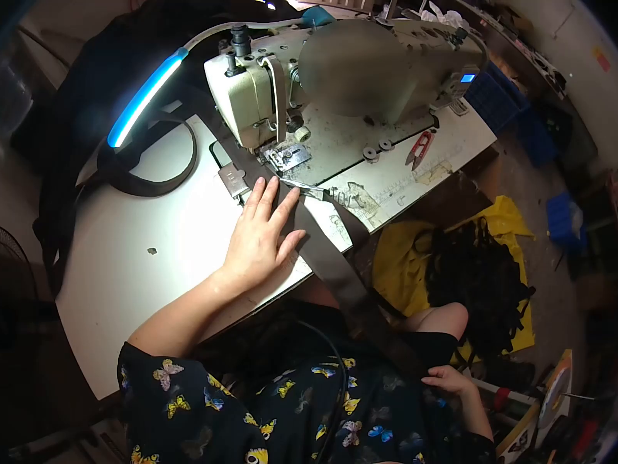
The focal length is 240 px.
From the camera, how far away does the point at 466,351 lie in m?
1.020

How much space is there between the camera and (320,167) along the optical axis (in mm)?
409

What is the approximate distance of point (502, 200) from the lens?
126.2 centimetres

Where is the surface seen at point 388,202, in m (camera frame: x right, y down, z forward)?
(0.140, -0.054, 0.405)

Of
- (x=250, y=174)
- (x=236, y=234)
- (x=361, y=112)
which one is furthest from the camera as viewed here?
(x=361, y=112)

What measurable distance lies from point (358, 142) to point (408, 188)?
12.9 cm

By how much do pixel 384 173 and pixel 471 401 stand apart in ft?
1.766

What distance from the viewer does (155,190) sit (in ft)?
1.128

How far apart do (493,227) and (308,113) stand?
1.459 m

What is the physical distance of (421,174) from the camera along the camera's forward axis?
1.401ft

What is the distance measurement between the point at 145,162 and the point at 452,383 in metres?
0.835

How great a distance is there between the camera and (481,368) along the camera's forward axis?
39.57 inches

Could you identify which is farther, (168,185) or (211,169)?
(211,169)

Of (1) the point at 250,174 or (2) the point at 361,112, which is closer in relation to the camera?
(1) the point at 250,174

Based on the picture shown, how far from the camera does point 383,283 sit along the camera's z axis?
3.607 ft

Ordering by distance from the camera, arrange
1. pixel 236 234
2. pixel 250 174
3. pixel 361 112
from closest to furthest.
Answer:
pixel 236 234 → pixel 250 174 → pixel 361 112

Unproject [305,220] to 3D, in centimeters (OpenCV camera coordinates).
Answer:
(-0.5, -1.8, 37.9)

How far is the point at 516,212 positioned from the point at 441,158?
4.976ft

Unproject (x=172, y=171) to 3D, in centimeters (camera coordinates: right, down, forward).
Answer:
(-27.5, -12.6, 41.7)

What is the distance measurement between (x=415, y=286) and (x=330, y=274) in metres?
0.913

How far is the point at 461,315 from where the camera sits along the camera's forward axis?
1.954 ft

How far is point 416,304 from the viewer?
1054mm
